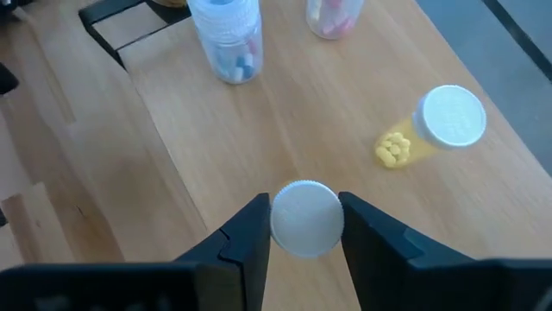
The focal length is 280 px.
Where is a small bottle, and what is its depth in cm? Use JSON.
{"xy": [445, 125], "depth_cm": 10.9}
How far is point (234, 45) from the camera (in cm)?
14.2
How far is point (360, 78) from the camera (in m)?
0.18
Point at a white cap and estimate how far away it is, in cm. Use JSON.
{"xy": [307, 218], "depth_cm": 9.8}
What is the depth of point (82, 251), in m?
0.28
